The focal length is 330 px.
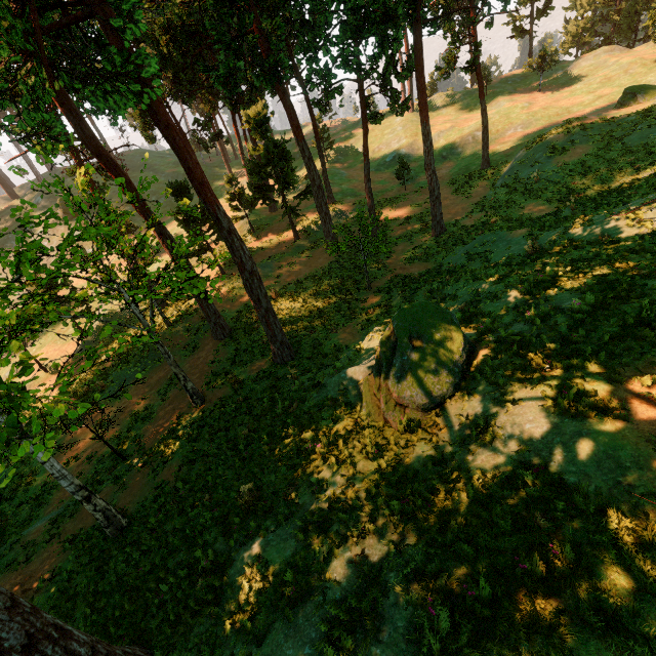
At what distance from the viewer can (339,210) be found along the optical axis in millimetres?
34969

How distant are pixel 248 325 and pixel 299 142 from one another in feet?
45.1

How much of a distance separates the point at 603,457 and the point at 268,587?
7.31m

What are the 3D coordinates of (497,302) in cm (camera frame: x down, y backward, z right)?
(-98, -1285, 665)

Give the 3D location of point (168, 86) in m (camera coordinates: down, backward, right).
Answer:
(-37.99, -51.62, -25.09)

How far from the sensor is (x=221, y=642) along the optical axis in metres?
7.10

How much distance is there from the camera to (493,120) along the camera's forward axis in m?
40.7

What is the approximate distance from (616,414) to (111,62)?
1519cm

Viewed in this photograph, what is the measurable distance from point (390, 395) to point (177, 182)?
1033 inches

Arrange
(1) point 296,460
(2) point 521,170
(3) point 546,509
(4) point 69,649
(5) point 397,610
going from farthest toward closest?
1. (2) point 521,170
2. (1) point 296,460
3. (4) point 69,649
4. (3) point 546,509
5. (5) point 397,610

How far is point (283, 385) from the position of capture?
15.7m

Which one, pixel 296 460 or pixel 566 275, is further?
pixel 566 275

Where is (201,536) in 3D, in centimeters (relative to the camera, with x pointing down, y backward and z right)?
(655, -1030, -398)

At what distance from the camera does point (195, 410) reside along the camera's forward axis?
17562 mm

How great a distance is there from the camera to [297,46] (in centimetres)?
2011

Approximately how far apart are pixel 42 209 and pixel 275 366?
7031 cm

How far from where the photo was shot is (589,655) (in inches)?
155

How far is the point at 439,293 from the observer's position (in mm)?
16781

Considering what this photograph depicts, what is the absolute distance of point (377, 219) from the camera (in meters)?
19.8

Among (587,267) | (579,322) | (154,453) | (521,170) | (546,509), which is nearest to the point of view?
(546,509)

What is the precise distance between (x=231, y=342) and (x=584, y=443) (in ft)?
63.2

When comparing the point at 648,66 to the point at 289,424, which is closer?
the point at 289,424
